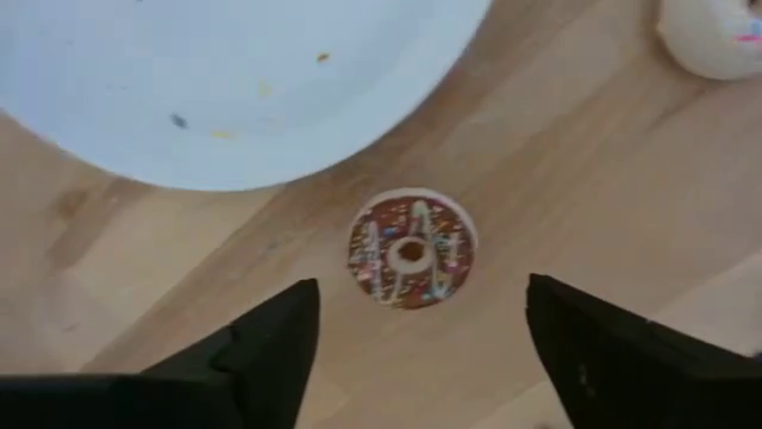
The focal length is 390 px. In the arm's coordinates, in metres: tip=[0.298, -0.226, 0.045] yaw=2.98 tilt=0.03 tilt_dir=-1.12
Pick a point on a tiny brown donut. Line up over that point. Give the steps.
Tiny brown donut: at (412, 249)
Going straight down, the gripper lands at: (413, 238)
Error right in the image ≈ 0.000 m
Error up in the image ≈ -0.006 m
Image right, in the arm's axes = (cos(yaw), sin(yaw)) = (cos(2.98), sin(2.98)) = (-0.987, 0.161)
Image up, in the arm's axes = (-sin(yaw), cos(yaw)) = (-0.161, -0.987)
Move = error right · image right + error up · image up = 0.000 · (-0.987, 0.161) + (-0.006) · (-0.161, -0.987) = (0.001, 0.006) m
Goal = tip + move = (0.298, -0.226) + (0.001, 0.006) = (0.299, -0.220) m
Distance to move = √(0.001² + 0.006²) = 0.006 m
Lined up already (within 0.02 m)? 0.006 < 0.02, so yes
